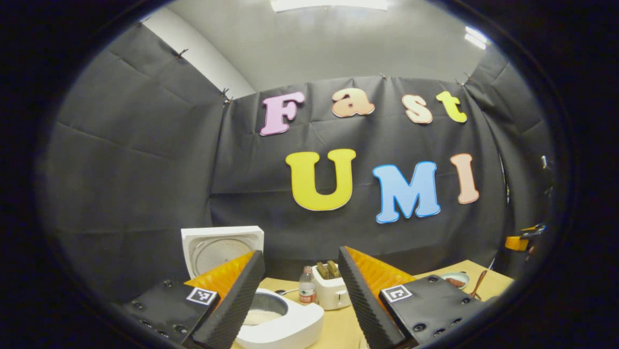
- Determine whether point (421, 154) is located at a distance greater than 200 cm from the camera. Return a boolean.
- false
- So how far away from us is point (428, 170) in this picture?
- around 74.6 cm
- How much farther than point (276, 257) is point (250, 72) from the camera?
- around 133.5 cm
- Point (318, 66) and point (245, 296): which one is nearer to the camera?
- point (245, 296)
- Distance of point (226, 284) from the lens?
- around 8.0 cm
